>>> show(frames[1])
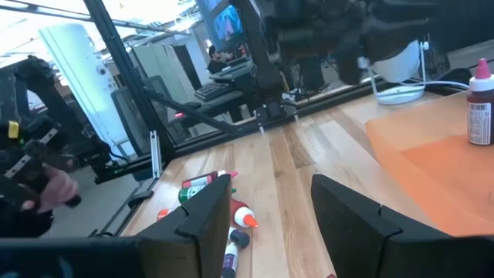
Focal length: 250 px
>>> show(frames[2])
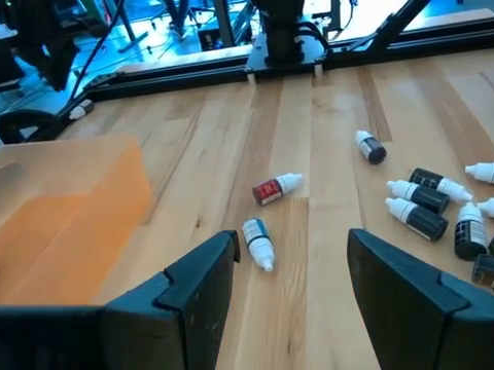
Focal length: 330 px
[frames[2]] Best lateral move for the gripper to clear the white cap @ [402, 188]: left.
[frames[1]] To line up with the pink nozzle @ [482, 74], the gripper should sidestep right.
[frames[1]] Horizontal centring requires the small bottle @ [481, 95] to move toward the left.
